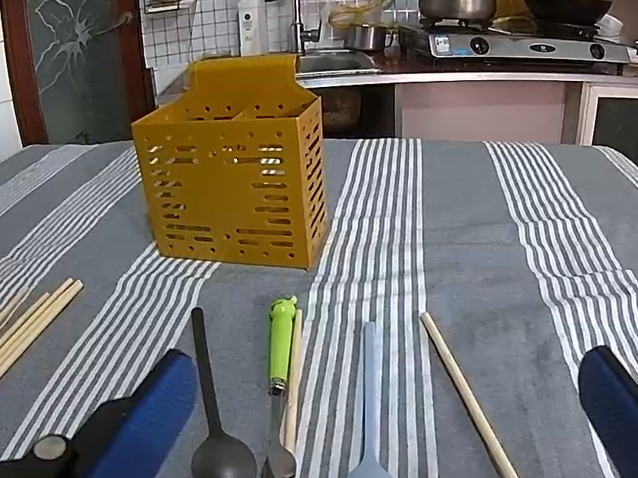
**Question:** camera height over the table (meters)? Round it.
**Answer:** 0.22

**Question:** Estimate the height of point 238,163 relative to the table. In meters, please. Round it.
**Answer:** 0.09

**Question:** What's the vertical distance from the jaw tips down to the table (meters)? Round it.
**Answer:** 0.12

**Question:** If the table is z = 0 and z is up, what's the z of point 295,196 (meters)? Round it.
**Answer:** 0.06

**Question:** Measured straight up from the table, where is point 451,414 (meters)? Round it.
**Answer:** 0.00

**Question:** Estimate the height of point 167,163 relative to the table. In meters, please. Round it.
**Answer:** 0.09

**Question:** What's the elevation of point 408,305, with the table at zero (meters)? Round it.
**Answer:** 0.00

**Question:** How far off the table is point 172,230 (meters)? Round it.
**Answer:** 0.03

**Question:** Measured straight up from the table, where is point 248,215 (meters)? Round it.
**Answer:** 0.04

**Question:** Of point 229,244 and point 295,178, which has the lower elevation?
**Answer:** point 229,244

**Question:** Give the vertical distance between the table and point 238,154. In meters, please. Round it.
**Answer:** 0.10

